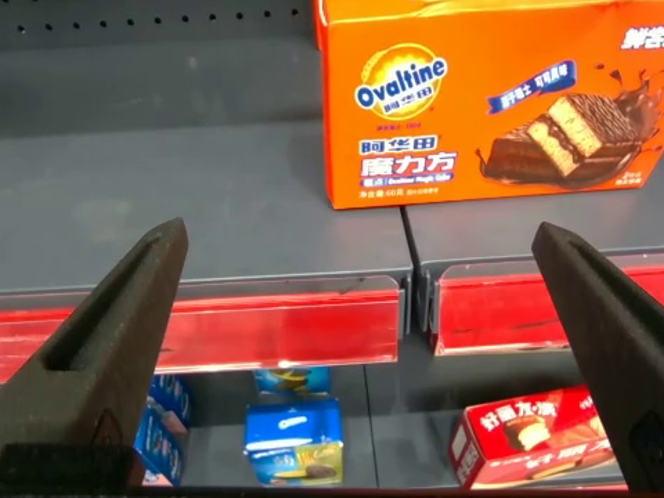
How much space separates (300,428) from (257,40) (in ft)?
1.23

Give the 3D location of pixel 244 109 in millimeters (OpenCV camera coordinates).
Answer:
(-64, -101, 327)

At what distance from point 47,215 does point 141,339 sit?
0.22 metres

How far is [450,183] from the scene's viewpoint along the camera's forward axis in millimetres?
241

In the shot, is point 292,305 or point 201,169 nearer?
point 292,305

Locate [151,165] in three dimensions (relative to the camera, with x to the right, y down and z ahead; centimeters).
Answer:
(-11.6, -5.4, 28.9)

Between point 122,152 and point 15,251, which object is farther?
point 122,152

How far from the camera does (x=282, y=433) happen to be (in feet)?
1.50

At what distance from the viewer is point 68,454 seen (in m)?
0.06

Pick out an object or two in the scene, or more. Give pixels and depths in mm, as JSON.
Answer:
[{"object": "orange box", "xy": [513, 104], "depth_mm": 209}]

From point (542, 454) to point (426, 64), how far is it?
42.2 cm

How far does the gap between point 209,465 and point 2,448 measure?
0.56 m

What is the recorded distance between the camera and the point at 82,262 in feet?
0.78

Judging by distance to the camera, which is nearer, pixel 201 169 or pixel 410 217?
pixel 410 217

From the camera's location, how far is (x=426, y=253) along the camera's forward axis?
0.23 m

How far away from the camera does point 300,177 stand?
0.899 feet

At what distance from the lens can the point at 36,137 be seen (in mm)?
315

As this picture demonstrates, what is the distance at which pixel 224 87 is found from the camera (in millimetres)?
350
